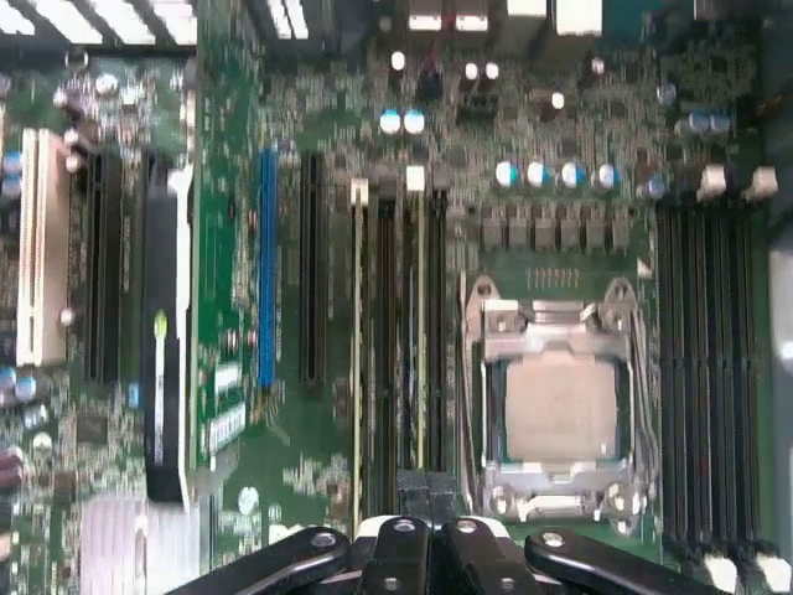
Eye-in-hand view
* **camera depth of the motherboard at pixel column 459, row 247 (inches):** 7.8
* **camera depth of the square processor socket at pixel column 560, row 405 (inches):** 7.5
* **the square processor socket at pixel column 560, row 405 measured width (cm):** 4.4
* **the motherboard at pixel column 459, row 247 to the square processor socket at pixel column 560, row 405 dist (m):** 0.073
